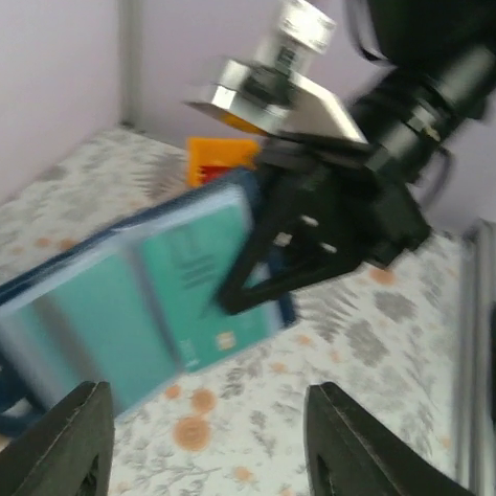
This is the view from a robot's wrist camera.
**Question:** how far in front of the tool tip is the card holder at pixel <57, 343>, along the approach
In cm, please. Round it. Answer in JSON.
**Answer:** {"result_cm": 10}

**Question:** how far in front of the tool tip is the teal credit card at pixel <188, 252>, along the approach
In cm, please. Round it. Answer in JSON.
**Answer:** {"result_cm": 14}

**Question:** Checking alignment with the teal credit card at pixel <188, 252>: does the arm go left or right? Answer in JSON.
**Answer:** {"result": "left"}

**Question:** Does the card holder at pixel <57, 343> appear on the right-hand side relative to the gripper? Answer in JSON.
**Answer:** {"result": false}

